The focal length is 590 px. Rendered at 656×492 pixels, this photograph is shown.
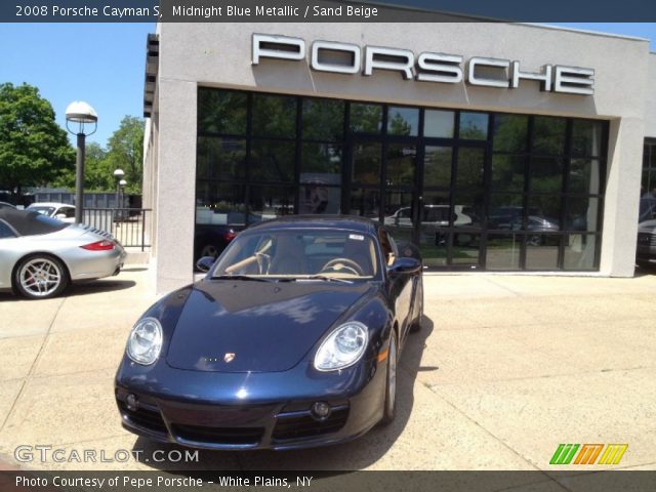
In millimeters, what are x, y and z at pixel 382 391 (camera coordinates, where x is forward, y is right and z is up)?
(3627, 336, -889)

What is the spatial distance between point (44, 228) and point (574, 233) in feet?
32.2

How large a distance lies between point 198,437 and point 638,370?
4.22 meters

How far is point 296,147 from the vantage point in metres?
10.5

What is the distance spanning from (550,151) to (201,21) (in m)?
7.13

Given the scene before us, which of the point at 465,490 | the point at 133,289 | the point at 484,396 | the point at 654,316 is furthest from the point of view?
the point at 133,289

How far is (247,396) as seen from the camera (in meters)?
3.10

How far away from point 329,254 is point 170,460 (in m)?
2.05

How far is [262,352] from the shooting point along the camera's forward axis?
3369 millimetres

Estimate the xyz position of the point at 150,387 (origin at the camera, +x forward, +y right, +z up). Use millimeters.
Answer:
(3275, -984, -786)

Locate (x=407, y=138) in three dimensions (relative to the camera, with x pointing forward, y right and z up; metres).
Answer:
(11.06, 1.49, 2.00)

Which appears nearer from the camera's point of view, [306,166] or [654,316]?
[654,316]

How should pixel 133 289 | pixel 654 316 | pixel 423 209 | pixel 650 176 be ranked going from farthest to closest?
pixel 650 176 → pixel 423 209 → pixel 133 289 → pixel 654 316

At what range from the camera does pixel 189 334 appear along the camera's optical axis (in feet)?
11.9

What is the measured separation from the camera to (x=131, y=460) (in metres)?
3.54

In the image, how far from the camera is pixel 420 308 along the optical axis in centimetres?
668

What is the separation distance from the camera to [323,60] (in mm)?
9750

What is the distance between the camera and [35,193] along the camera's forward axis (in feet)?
161

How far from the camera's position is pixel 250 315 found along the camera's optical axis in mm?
3773

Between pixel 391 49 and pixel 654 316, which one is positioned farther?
pixel 391 49

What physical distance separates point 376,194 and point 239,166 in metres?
2.59

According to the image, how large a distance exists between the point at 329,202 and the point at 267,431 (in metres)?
7.92

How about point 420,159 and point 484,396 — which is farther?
point 420,159
